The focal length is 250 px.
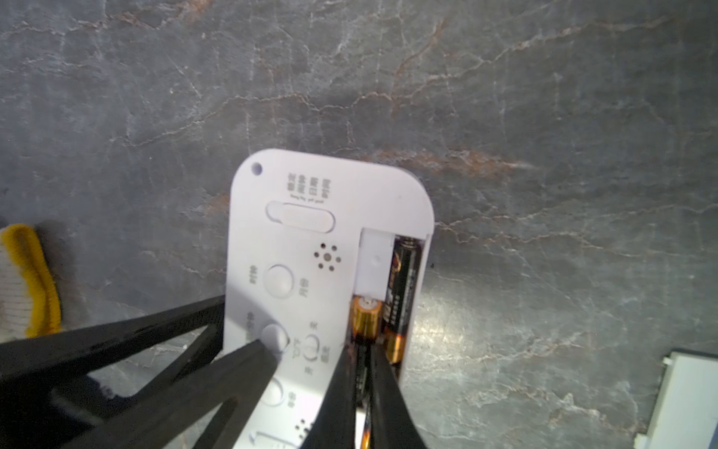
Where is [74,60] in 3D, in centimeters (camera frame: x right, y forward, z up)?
(-17.3, 15.1, 8.8)

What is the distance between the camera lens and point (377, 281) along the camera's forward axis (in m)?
0.090

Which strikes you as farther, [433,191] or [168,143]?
[168,143]

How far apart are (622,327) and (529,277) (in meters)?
0.047

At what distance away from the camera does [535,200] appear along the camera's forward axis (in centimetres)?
11.9

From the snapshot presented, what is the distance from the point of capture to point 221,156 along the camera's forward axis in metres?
0.144

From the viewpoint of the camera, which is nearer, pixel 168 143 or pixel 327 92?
pixel 327 92

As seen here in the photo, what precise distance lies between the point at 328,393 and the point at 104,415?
85 mm

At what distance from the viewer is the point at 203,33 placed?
0.135 metres

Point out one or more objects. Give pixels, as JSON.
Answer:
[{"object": "white-and-yellow glove", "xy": [24, 280]}]

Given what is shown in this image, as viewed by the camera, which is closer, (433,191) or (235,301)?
(235,301)

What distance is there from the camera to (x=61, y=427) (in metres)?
0.082

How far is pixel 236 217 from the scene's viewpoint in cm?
9.3

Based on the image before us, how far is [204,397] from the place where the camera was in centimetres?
7.8

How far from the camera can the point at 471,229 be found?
4.95 inches

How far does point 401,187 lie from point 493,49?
82 millimetres

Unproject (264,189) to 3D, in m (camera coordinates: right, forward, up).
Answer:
(-0.034, 0.090, 0.009)

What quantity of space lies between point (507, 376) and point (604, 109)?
0.128 metres
